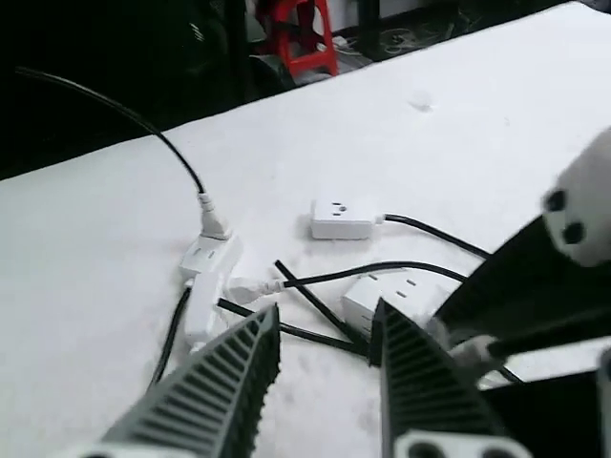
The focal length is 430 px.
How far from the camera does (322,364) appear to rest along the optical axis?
0.244 meters

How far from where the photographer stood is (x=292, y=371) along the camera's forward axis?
24.3 centimetres

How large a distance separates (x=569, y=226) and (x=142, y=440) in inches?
3.91

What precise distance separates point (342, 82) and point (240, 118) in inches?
4.28

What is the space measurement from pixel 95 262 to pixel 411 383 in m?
0.271

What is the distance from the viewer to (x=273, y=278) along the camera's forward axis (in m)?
0.282

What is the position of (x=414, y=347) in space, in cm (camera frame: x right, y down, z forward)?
(2.7, 2.8, 9.7)

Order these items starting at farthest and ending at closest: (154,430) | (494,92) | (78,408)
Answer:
(494,92)
(78,408)
(154,430)

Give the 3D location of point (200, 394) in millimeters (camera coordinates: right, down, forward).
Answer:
(-19, 34, 88)

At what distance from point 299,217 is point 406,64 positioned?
0.225 m

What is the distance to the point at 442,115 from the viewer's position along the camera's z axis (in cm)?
38.2

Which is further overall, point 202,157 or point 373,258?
point 202,157

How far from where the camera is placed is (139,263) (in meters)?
0.301

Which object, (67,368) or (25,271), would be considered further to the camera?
(25,271)

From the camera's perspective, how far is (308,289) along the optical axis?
0.907ft

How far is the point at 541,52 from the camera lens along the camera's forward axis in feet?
1.441

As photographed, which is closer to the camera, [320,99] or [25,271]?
[25,271]

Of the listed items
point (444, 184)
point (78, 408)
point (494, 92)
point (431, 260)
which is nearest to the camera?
point (78, 408)

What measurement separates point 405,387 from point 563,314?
0.040 meters

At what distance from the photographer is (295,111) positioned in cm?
39.8

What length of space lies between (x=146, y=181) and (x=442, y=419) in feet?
1.041

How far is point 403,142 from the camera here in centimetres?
36.3

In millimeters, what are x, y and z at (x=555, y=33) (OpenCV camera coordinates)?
(276, -202, 462)
